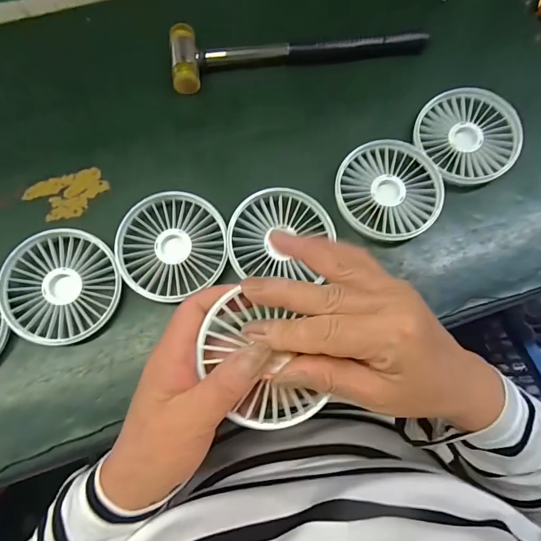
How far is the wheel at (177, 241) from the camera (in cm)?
32.0
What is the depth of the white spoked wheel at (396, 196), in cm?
33.3
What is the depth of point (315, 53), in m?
0.354
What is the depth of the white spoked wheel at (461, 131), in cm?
34.6
